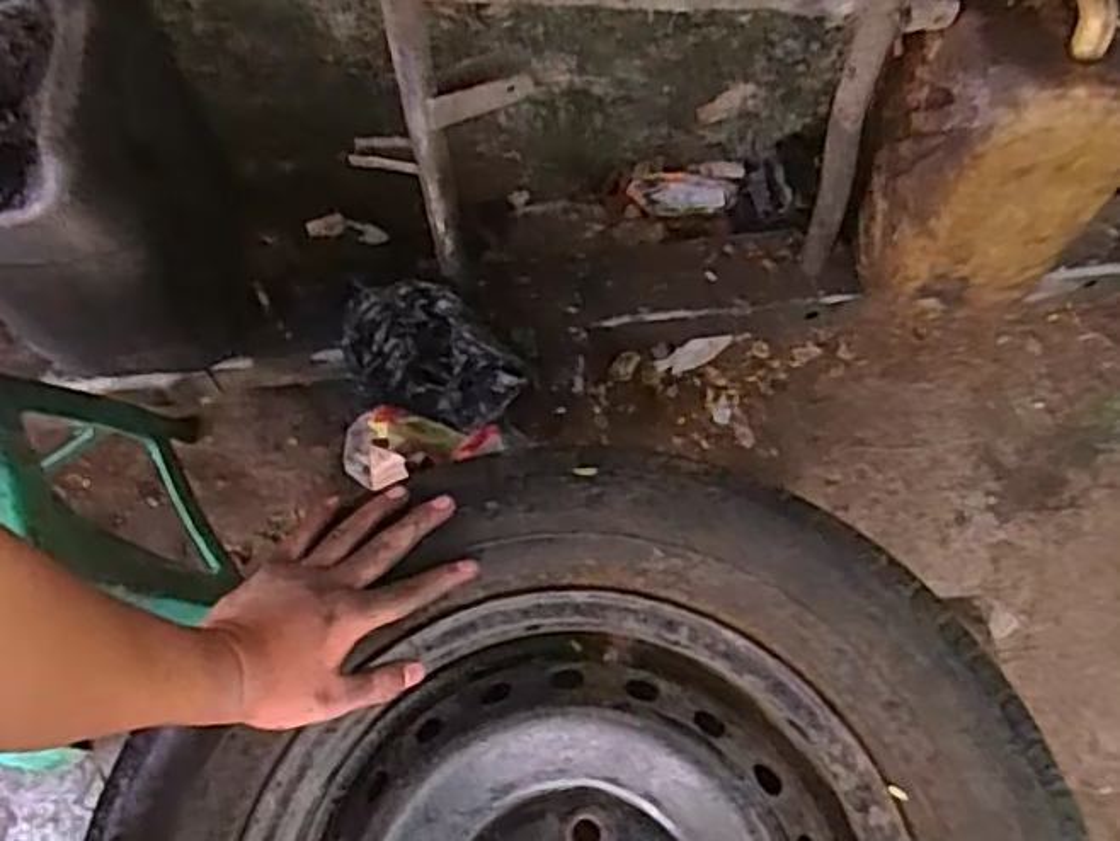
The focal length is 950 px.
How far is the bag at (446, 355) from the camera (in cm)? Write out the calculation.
Opposite edges: (344, 361), (523, 361)
Actual size: about 22.2 cm
Apparent size = 523 - 344 = 179 px
Distance = focal length * actual size / apparent size = 950 * 22.2 / 179 = 117.8 cm
